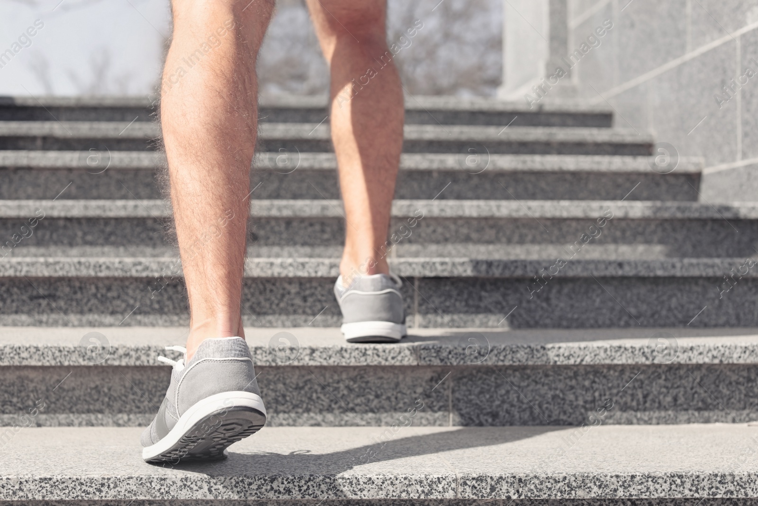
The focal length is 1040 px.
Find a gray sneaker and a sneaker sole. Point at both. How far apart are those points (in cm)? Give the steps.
Gray sneaker: pixel (205, 404), depth ≈ 131.7 cm
Sneaker sole: pixel (209, 428), depth ≈ 133.7 cm
Difference across the image ≈ 3.3 cm
Depth difference = 133.7 - 131.7 = 2.0 cm
Straight-line distance = √(difference across the image² + depth difference²) = √(3.3² + 2.0²) = 3.9 cm
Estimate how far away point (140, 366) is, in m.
1.720
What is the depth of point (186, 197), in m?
1.383
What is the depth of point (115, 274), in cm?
195.2
